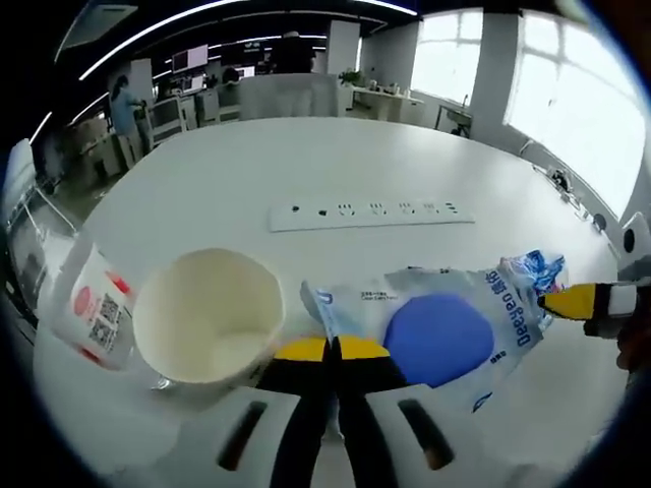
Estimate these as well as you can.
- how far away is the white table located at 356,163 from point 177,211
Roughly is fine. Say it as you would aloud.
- three hundred ten millimetres
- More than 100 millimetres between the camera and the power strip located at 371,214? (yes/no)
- yes
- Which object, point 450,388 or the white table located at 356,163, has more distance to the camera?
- the white table located at 356,163
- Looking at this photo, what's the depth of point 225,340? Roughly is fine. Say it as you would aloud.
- one hundred twenty-one millimetres
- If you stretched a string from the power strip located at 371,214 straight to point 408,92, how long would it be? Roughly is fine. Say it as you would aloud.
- three thousand four hundred eleven millimetres
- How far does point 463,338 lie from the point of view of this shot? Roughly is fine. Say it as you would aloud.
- one hundred thirty-six millimetres
